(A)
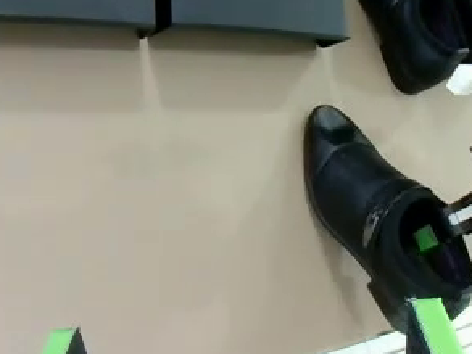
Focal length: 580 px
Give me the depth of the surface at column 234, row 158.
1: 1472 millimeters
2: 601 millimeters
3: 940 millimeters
2
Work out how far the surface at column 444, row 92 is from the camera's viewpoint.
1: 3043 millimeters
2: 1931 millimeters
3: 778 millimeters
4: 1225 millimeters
3
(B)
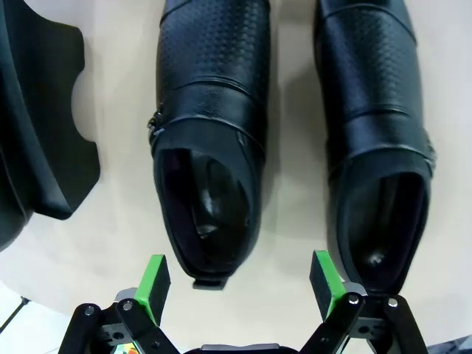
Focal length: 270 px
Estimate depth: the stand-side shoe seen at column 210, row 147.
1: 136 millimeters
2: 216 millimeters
1
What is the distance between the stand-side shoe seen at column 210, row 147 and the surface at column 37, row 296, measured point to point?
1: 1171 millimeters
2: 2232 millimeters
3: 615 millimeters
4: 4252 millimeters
3
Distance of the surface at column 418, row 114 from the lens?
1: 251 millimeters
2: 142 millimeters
2
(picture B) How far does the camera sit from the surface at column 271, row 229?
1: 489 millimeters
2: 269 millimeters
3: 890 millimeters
2
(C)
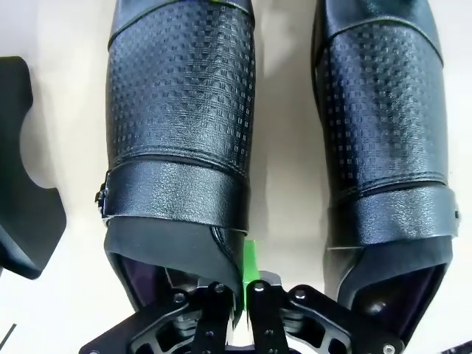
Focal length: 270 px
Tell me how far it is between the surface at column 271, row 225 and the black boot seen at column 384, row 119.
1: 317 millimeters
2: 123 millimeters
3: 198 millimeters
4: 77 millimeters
2
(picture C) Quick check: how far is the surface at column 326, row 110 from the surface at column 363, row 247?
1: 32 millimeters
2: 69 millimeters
2
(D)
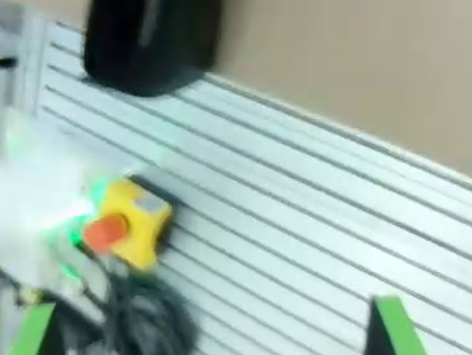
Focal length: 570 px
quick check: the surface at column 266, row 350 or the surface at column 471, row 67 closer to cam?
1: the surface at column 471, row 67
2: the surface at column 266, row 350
1
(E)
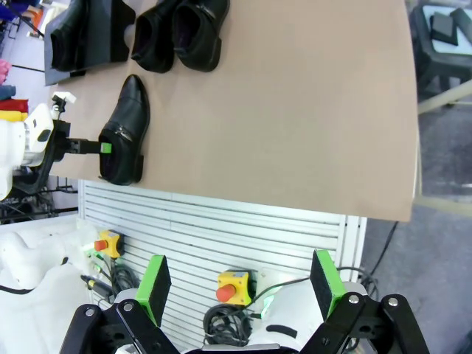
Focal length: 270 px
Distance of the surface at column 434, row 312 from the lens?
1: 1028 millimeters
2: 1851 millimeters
1
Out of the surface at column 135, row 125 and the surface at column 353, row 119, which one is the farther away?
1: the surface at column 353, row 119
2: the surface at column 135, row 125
2
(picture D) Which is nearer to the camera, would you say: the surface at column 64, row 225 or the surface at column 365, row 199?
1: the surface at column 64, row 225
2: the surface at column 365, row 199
2
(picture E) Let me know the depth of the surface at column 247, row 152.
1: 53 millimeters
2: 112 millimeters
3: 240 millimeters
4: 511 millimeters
4
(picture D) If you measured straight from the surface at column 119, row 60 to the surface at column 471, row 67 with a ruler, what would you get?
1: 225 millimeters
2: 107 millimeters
1
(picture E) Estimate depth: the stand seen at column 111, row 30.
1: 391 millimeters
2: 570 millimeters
2
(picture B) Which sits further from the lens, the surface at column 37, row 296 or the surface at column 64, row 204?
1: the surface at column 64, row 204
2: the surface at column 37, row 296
2
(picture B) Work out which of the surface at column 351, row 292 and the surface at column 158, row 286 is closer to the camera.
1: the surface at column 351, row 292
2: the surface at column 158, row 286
1
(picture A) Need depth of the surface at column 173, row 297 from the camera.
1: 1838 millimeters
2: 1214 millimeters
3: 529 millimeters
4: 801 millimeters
3
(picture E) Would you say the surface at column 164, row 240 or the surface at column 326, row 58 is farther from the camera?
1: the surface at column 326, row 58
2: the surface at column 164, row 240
2
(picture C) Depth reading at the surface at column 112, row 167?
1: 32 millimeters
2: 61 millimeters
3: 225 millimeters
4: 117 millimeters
4
